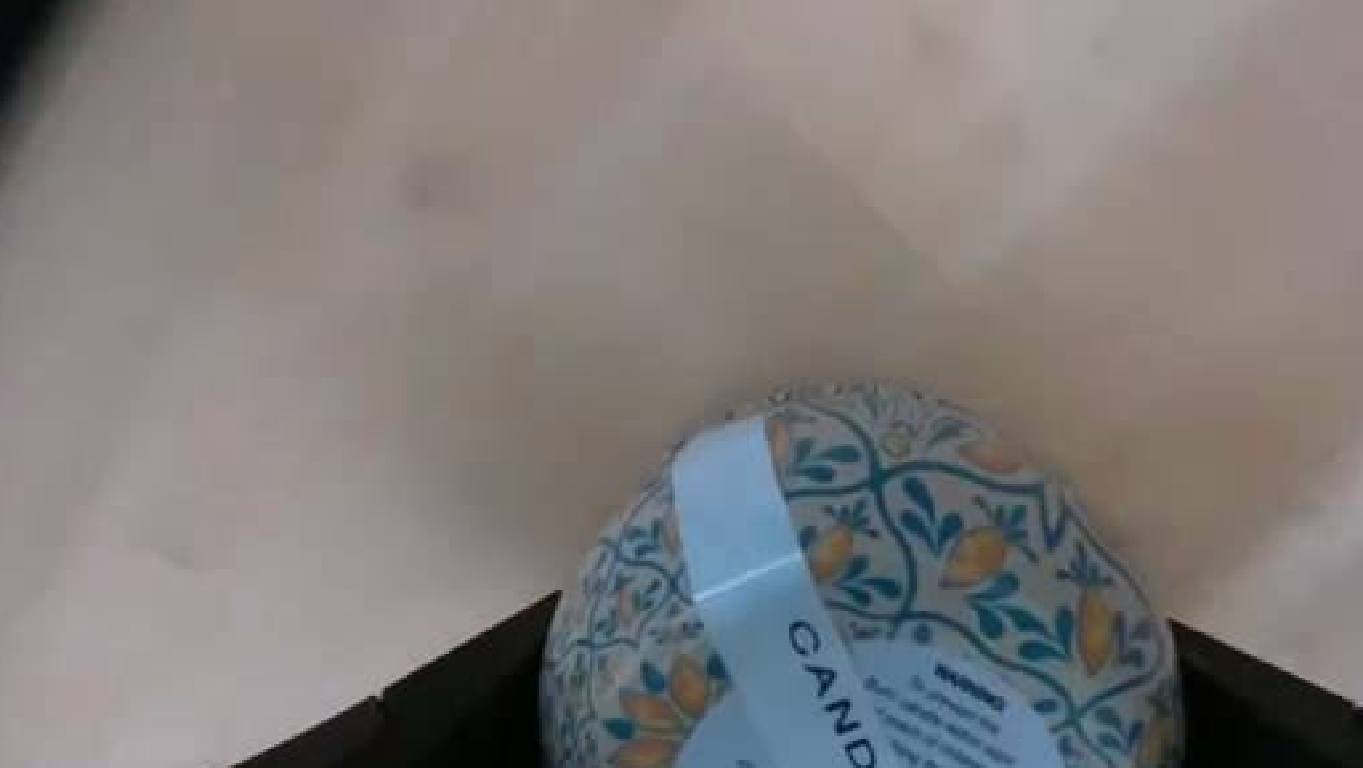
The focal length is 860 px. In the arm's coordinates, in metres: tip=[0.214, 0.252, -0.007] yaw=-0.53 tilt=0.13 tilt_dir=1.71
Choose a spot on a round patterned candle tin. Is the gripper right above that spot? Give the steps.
Round patterned candle tin: pixel (1002, 631)
Going straight down, the gripper lands at: (833, 632)
Gap right in the picture ≈ 0.013 m
Gap up in the picture ≈ 0.017 m
Picture right, in the arm's axes = (cos(yaw), sin(yaw)) = (cos(-0.53), sin(-0.53)) = (0.863, -0.506)
Picture up, in the arm's axes = (-sin(yaw), cos(yaw)) = (0.506, 0.863)
Move = gap right * picture right + gap up * picture up = 0.013 * (0.863, -0.506) + 0.017 * (0.506, 0.863) = (0.020, 0.008) m
Target = tip + move = (0.214, 0.252) + (0.020, 0.008) = (0.234, 0.260) m
Distance to move = sqrt(0.020^2 + 0.008^2) = 0.022 m
Lined up (within 0.02 m)? 0.022 >= 0.02, so no
